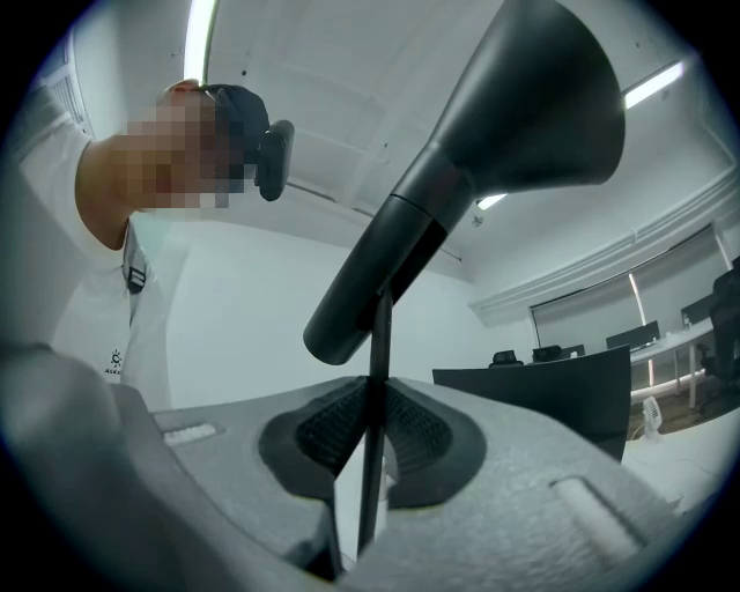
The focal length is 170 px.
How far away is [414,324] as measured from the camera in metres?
2.158

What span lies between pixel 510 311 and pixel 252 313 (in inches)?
152.44

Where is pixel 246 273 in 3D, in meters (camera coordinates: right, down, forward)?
(-1.178, -0.191, 1.432)

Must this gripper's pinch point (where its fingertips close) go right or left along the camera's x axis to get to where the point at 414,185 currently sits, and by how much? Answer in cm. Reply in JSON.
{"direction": "right", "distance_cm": 3.8}

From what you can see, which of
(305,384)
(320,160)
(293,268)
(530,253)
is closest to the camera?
(305,384)

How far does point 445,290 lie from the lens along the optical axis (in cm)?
273.0

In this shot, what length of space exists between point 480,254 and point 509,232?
2.366 feet

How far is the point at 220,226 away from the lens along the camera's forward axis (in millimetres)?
1427

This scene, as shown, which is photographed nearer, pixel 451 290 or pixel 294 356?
pixel 294 356

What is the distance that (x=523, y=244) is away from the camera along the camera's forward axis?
248.1cm

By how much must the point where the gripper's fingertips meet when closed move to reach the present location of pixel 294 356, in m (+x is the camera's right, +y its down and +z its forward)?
(-0.668, 0.494, 1.285)

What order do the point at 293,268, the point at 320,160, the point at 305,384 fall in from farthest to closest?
the point at 320,160
the point at 293,268
the point at 305,384

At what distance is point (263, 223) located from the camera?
1834 mm

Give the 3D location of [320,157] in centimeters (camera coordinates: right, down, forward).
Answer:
(-70.1, -185.9, 198.2)

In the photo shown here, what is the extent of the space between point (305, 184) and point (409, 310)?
2.409m

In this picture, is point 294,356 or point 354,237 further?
point 354,237

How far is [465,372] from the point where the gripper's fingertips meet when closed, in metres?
0.573

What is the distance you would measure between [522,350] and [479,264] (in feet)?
6.089

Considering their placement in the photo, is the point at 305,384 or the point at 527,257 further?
the point at 527,257

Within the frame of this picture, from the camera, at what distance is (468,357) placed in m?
2.457

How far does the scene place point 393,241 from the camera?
118 mm

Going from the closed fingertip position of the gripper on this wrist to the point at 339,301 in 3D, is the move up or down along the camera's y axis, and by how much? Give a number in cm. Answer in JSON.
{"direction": "up", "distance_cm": 4.7}

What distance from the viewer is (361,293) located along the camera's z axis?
0.414ft

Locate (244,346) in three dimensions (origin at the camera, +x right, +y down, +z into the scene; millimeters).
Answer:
(-1055, 435, 1224)

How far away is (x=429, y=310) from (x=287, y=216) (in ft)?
7.528

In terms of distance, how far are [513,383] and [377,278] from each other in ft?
1.805

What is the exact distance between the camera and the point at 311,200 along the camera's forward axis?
2.279m
